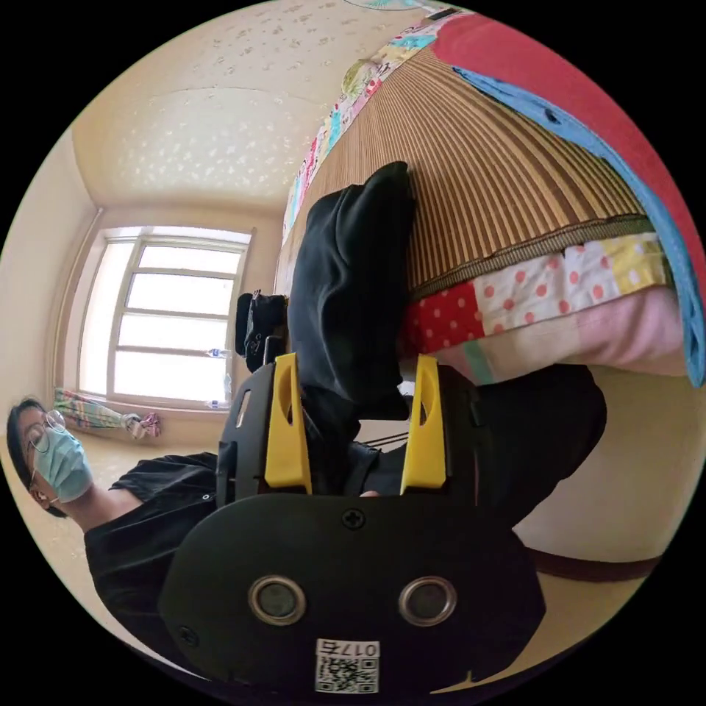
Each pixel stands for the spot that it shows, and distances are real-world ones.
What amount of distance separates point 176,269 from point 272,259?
1228 millimetres

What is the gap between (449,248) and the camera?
18.4cm

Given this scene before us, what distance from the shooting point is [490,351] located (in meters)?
0.176

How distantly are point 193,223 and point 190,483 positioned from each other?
279.0cm

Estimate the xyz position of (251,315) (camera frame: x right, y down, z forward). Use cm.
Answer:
(-45.1, -19.9, 83.2)

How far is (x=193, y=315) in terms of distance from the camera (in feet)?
6.095

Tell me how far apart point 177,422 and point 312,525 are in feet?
8.450

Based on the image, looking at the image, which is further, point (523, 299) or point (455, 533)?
point (523, 299)

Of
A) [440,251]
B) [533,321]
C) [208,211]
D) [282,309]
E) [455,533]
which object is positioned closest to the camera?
[455,533]

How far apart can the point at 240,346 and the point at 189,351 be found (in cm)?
138.0

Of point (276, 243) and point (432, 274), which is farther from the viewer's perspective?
point (276, 243)

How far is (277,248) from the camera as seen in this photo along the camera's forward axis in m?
2.086

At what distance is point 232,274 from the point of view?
6.761 ft

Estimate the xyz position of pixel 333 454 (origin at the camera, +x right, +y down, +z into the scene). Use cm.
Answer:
(-6.0, 28.2, 58.3)

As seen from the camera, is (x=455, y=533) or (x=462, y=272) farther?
(x=462, y=272)

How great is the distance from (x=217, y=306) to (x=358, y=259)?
2425mm

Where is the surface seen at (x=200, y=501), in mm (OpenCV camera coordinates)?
(-326, 299, 304)

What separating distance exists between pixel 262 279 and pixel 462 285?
234.7 centimetres

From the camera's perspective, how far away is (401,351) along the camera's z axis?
0.272 metres

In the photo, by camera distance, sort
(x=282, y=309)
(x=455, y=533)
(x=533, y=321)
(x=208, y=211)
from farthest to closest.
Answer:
1. (x=208, y=211)
2. (x=282, y=309)
3. (x=533, y=321)
4. (x=455, y=533)

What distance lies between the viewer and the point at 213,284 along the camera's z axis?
1981 millimetres

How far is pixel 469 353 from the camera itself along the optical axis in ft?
0.651

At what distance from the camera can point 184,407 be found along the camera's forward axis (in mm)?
1765
